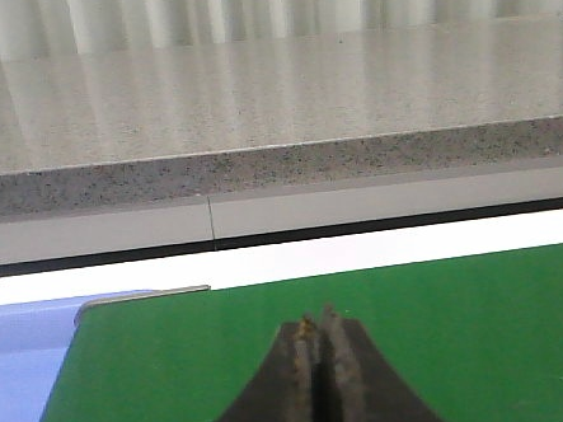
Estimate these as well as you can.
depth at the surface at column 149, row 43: 103.7 centimeters.
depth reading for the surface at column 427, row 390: 28.1 centimeters.
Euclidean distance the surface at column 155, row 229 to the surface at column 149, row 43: 54.9 centimeters.
